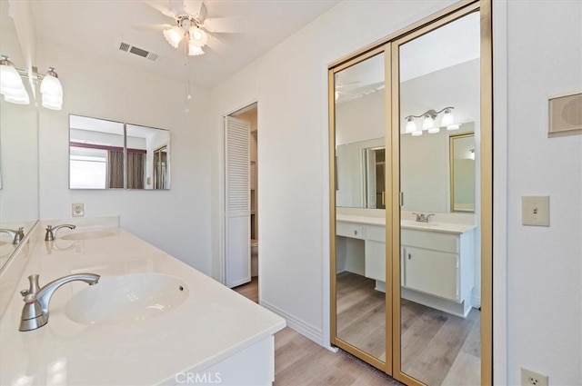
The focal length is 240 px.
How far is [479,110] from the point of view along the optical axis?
1225 millimetres

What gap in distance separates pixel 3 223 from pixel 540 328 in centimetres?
223

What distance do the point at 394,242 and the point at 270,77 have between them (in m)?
1.82

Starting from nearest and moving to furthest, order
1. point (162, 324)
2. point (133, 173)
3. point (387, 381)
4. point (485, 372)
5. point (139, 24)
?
1. point (162, 324)
2. point (485, 372)
3. point (387, 381)
4. point (139, 24)
5. point (133, 173)

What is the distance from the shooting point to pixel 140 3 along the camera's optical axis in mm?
1681

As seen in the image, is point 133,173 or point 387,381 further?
point 133,173

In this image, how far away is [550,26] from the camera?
39.4 inches

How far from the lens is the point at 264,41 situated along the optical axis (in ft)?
7.07

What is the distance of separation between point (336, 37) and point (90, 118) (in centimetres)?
232

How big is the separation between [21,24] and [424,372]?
3036 mm

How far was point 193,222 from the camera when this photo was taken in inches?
118

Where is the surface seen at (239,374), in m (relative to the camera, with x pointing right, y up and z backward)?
(-0.13, -0.45, -0.60)

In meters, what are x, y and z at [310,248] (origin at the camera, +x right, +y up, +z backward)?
(0.16, -0.45, -1.97)

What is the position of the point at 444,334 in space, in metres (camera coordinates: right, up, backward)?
(0.95, -0.88, -1.51)

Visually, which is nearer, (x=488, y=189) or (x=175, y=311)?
(x=175, y=311)

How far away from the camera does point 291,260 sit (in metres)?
2.13

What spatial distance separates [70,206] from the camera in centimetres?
221

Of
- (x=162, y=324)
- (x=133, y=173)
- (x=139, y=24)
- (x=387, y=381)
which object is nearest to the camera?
(x=162, y=324)

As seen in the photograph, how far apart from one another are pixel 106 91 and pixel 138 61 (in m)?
0.43

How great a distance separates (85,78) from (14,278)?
2.15m

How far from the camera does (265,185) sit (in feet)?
7.97

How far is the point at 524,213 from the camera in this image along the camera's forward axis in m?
1.06
